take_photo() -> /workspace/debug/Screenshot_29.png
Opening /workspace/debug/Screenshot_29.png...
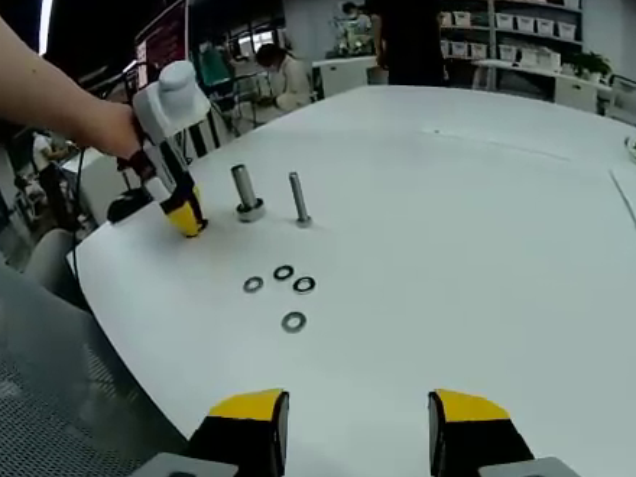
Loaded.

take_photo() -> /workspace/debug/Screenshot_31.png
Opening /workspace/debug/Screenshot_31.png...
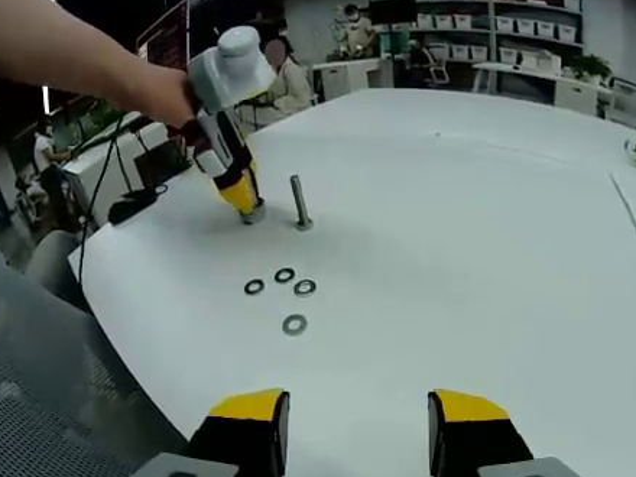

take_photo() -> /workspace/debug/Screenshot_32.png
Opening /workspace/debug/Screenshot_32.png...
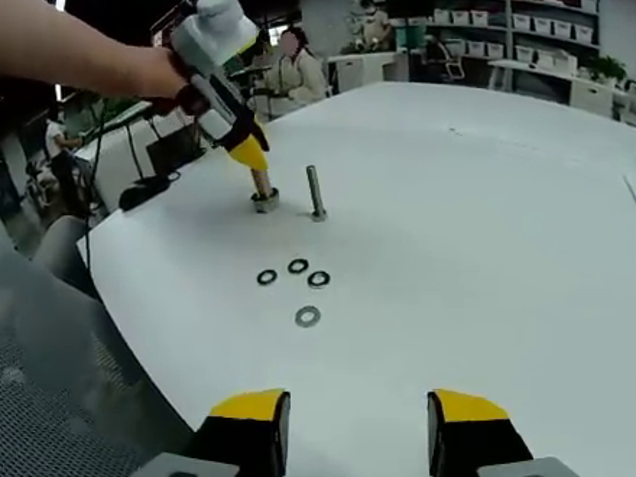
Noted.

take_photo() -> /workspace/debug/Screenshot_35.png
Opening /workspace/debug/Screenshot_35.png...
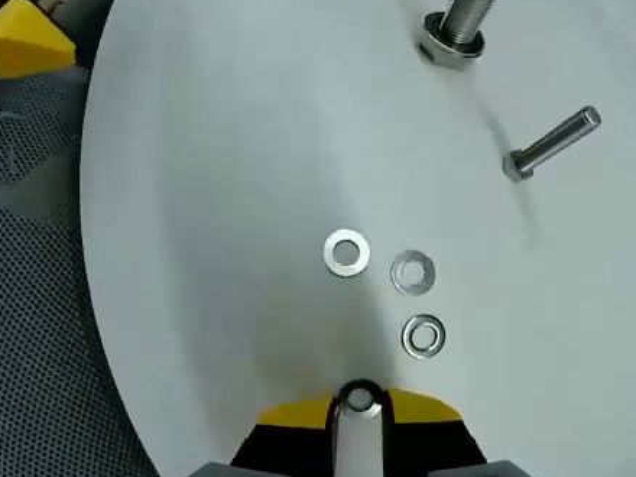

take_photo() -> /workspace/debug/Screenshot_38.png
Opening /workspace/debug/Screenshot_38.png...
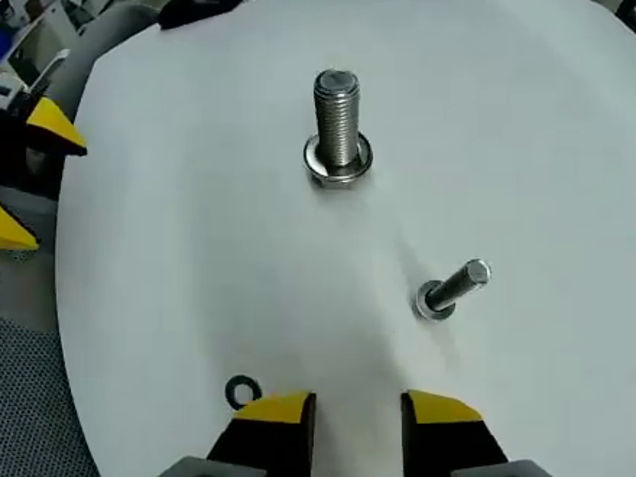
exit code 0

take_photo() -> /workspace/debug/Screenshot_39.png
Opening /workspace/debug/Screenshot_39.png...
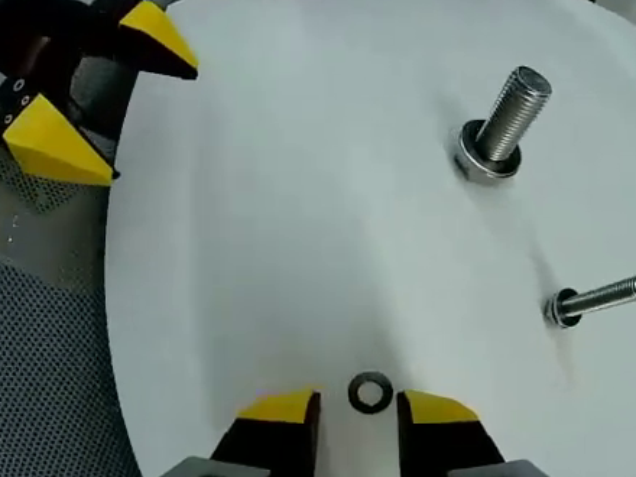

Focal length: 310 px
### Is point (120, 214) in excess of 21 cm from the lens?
No.

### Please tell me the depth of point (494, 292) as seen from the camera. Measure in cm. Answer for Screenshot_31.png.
20.9 cm.

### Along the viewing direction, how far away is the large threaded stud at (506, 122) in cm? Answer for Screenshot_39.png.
10.7 cm.

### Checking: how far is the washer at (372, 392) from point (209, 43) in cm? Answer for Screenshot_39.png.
28.8 cm.

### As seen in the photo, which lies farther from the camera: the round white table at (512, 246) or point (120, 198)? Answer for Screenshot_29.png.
Point (120, 198).

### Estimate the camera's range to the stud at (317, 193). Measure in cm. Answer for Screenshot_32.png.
31.4 cm.

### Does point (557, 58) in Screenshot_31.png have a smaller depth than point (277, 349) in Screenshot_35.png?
No.

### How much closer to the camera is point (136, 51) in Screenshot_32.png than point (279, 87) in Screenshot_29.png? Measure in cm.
201.6 cm.

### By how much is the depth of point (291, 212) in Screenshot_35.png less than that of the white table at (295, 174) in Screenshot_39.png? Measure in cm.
2.8 cm.

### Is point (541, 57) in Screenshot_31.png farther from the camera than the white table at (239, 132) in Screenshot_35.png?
Yes.

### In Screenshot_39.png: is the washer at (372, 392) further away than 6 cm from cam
Yes.

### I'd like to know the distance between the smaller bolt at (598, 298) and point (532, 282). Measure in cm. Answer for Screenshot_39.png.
4.5 cm.

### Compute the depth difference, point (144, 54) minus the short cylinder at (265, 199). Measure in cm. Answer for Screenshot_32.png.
-13.7 cm.

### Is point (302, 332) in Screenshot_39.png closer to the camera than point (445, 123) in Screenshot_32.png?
Yes.

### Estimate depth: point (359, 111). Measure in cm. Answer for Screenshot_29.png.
72.9 cm.

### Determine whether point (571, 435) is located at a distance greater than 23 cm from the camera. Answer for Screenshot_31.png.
No.

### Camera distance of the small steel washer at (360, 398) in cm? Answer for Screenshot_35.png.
11.6 cm.

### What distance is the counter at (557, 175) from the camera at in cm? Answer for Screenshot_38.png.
16.4 cm.

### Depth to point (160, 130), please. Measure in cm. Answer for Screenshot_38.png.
20.7 cm.

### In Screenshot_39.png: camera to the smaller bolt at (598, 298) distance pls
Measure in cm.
8.0 cm.

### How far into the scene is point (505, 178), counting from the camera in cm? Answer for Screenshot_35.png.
13.0 cm.

